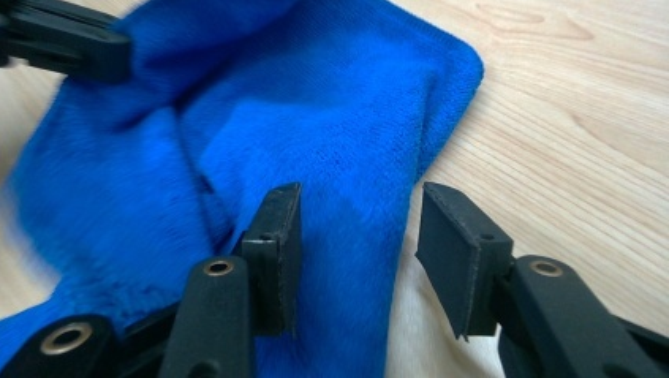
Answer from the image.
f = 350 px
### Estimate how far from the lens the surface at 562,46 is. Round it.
~7in

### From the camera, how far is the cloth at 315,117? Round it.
~6in

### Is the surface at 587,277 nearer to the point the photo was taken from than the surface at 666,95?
Yes

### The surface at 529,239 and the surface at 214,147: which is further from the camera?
The surface at 214,147

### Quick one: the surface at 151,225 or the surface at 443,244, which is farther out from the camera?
The surface at 151,225

